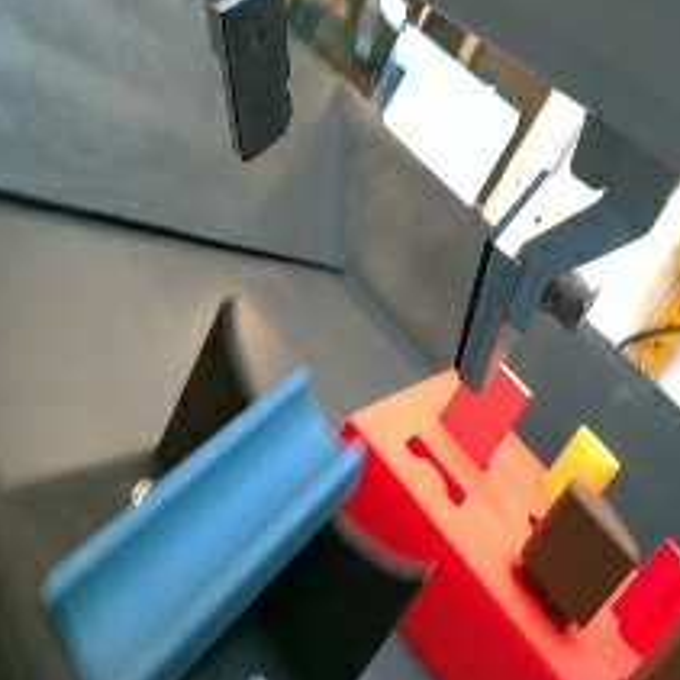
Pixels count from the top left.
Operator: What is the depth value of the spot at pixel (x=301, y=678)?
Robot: about 20.0 cm
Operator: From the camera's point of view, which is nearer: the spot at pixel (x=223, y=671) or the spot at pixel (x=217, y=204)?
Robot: the spot at pixel (x=223, y=671)
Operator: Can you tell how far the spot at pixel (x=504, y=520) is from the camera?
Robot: about 31.7 cm
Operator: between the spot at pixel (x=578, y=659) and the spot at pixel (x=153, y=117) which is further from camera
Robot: the spot at pixel (x=153, y=117)
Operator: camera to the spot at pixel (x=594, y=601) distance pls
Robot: about 25.5 cm
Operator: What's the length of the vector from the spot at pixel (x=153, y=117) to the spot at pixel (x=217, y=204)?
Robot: about 8.1 cm
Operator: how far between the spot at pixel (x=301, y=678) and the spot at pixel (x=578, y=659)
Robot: about 15.1 cm
